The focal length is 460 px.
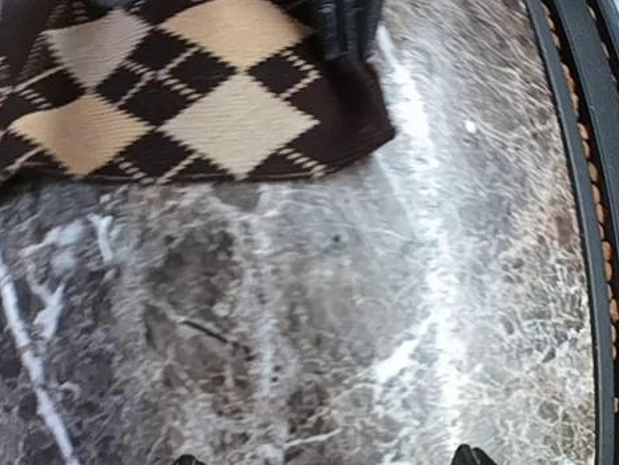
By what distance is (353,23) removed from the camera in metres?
0.137

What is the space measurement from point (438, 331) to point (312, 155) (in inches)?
2.93

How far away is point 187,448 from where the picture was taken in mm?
141

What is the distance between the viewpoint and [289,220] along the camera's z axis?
15.4 cm

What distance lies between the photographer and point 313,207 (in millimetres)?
155

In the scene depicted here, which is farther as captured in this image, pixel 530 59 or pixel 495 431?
pixel 530 59

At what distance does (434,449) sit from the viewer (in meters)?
0.145

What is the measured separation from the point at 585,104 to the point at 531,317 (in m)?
0.096

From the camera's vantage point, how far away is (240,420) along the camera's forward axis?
0.143 meters

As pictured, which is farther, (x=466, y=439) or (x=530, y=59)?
(x=530, y=59)

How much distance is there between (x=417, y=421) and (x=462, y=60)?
137 millimetres

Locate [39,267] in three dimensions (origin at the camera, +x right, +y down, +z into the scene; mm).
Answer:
(-98, 12, 146)

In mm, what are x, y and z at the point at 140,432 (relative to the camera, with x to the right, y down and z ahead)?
(-59, 69, 141)

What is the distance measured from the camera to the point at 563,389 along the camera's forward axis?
0.150 m

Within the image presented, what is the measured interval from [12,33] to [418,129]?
0.169 metres

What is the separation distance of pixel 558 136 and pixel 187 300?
0.510 ft

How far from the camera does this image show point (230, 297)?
0.489 feet

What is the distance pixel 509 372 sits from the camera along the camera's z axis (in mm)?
150

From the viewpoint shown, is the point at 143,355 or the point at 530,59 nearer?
the point at 143,355

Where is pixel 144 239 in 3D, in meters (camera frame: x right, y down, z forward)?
(-0.057, 0.002, 0.150)

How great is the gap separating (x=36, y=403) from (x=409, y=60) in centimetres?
19.0
